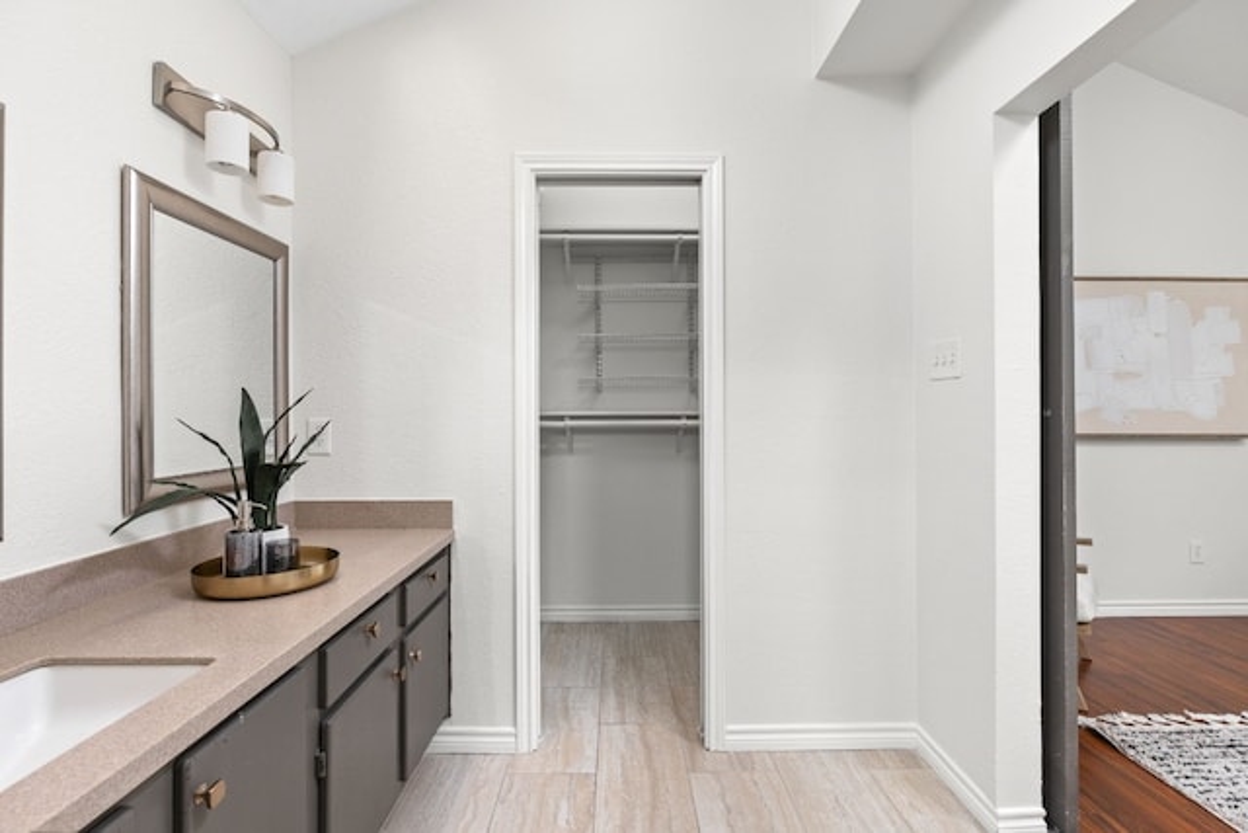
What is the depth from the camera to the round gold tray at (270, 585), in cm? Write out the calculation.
Opposite edges: (190, 585), (339, 564)
Real span across the line of sight ≈ 32.1 cm
Span in pixels = √((339 - 190)² + (585 - 564)²) = 150 px
Focal length ≈ 710 px
Depth = focal length · real span / span in pixels = 710 · 32.1 / 150 = 151.9 cm
